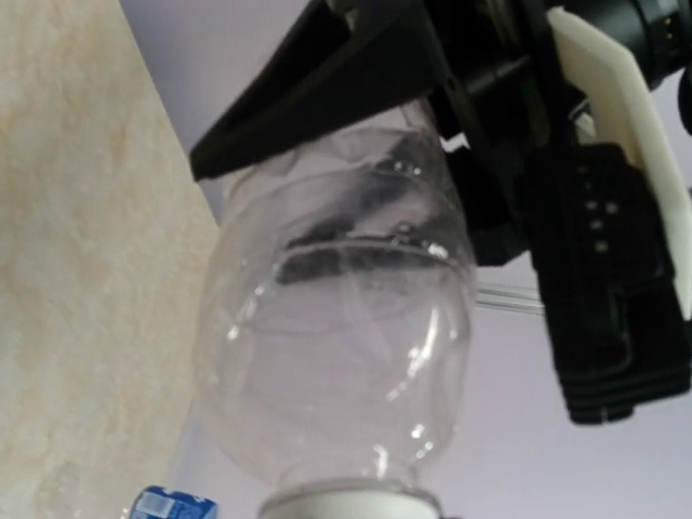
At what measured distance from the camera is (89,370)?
543 mm

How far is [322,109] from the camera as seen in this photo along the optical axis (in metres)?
0.139

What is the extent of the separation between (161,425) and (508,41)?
27.88 inches

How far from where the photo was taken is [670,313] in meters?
0.090

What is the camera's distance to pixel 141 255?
62.2 cm

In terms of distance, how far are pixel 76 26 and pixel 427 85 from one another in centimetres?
44.6

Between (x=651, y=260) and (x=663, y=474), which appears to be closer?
(x=651, y=260)

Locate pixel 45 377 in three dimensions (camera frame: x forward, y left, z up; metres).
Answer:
(0.476, 0.277, -0.111)

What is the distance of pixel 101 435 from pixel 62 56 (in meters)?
0.399

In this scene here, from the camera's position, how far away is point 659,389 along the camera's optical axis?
3.49 inches

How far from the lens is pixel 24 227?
0.430 m

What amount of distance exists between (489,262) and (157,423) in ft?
2.086

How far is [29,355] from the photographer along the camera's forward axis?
0.452m

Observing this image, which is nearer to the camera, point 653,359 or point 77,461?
point 653,359

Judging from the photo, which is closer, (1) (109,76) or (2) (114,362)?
(1) (109,76)

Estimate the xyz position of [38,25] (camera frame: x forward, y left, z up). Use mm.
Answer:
(405, 252, 196)

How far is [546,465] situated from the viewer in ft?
2.438
